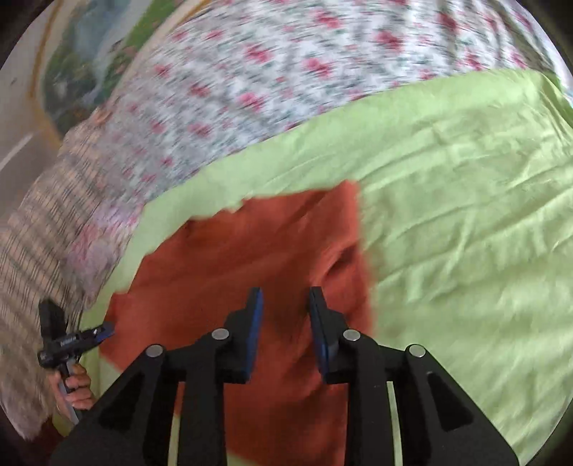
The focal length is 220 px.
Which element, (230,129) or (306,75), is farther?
(230,129)

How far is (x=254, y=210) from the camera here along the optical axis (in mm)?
323

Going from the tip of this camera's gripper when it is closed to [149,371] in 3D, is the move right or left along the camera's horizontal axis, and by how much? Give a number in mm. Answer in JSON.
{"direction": "left", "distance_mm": 46}

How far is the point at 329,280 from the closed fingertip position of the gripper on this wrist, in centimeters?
5.2

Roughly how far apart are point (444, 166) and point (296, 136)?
0.880 feet

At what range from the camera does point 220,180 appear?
0.448m

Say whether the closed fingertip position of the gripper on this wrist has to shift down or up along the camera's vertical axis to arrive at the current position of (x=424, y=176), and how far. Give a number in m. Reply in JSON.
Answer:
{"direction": "up", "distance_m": 0.099}

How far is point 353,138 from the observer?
11.72 inches

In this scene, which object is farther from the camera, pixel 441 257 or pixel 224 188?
pixel 224 188

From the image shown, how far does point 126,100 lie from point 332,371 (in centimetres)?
70.2

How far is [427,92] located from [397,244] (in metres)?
0.293

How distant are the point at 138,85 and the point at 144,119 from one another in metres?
0.101

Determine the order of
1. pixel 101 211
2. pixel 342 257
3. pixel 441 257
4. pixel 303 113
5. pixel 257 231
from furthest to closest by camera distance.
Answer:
pixel 101 211
pixel 303 113
pixel 257 231
pixel 342 257
pixel 441 257

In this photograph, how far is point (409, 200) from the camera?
7.50 inches

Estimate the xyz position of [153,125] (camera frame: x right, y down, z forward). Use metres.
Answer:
(-0.330, -0.279, 0.434)

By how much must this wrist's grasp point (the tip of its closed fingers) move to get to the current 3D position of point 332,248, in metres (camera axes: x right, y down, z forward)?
(0.040, -0.026, 0.053)

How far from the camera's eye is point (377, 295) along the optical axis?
0.511 feet

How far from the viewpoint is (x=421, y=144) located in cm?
21.9

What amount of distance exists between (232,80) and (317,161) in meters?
0.258

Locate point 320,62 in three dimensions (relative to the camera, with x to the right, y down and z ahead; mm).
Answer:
(68, -322, 312)

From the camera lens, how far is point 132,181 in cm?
62.5

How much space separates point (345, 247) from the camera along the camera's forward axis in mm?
184

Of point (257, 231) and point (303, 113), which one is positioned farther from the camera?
point (303, 113)

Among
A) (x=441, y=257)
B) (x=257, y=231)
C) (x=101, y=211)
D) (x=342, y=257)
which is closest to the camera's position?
(x=441, y=257)

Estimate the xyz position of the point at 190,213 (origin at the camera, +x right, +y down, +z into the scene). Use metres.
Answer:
(-0.209, -0.050, 0.458)

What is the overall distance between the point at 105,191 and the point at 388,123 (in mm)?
960

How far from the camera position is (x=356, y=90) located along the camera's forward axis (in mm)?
325
